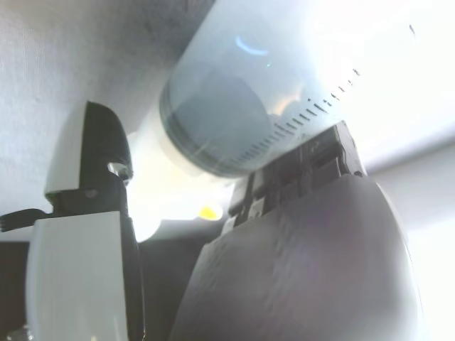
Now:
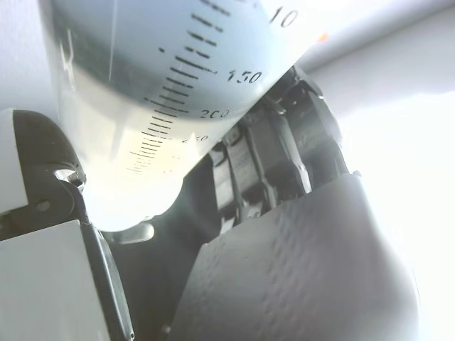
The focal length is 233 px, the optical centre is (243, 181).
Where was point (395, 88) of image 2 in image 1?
[420, 217]
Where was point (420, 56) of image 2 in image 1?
[437, 188]
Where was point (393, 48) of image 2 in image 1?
[408, 180]
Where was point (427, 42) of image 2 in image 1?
[441, 175]
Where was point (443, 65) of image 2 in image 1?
out of view
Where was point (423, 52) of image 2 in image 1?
[439, 184]
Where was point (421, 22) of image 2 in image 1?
[430, 157]
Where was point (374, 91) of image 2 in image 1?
[399, 220]
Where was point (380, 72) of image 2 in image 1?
[400, 201]
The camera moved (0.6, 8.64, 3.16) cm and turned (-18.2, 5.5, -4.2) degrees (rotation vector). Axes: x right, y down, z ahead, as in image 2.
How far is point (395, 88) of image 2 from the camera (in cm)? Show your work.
In image 1: (420, 217)
Lens distortion: small
With the camera's turn undone = (420, 217) rotated by (18.2, -5.5, 4.2) degrees = (386, 154)
Disparity in y = 154 − 88 = 66 px
Pixels from centre = 154 − 181 = -27 px
Depth = (focal length × move down − pixels from centre × move ahead) ÷ disparity = (233 × 8.64 − (-27) × 3.16) ÷ 66 = (2013.12 − (-85.32)) ÷ 66 = 2098.44 ÷ 66 = 31.8 cm
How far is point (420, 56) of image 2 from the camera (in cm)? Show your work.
In image 1: (437, 188)
Lens distortion: small
With the camera's turn undone = (437, 188) rotated by (18.2, -5.5, 4.2) degrees = (409, 128)
Disparity in y = 128 − 56 = 72 px
Pixels from centre = 128 − 181 = -53 px
Depth = (focal length × move down − pixels from centre × move ahead) ÷ disparity = (233 × 8.64 − (-53) × 3.16) ÷ 72 = (2013.12 − (-167.48)) ÷ 72 = 2180.6 ÷ 72 = 30.3 cm
